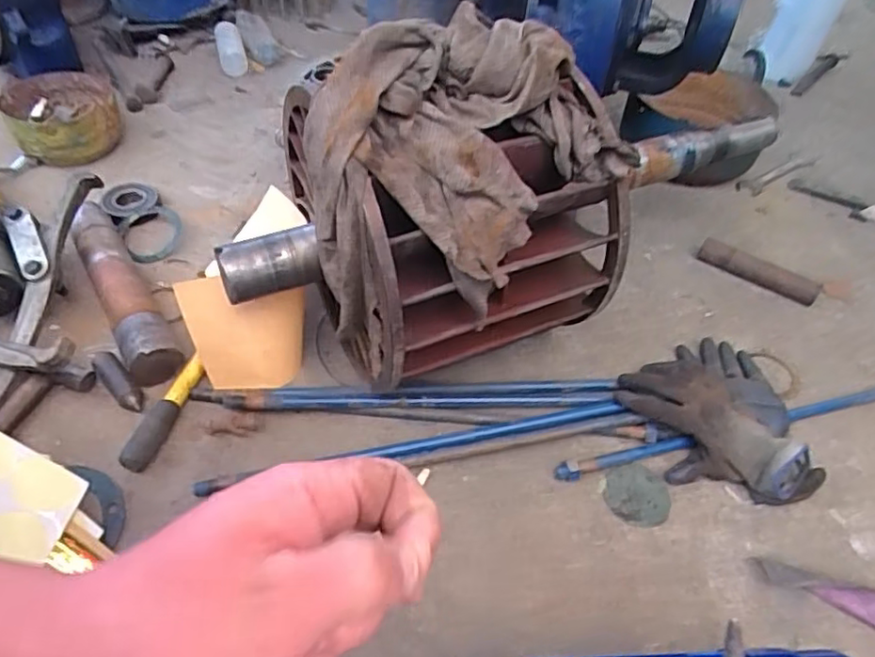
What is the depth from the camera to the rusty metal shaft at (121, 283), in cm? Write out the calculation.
Opposite edges: (77, 214), (166, 381)
True span parallel to the image plane ≈ 25.3 cm
Span in pixels = sqrt((166 - 77)^2 + (381 - 214)^2) = 189 px
Focal length ≈ 620 px
Distance from the camera = focal length * true span / span in pixels = 620 * 25.3 / 189 = 83.0 cm
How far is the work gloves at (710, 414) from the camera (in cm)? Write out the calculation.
Opposite edges: (678, 345), (778, 505)
True span parallel to the image plane ≈ 23.0 cm
Span in pixels = sqrt((778 - 678)^2 + (505 - 345)^2) = 189 px
Distance from the camera = focal length * true span / span in pixels = 620 * 23.0 / 189 = 75.4 cm
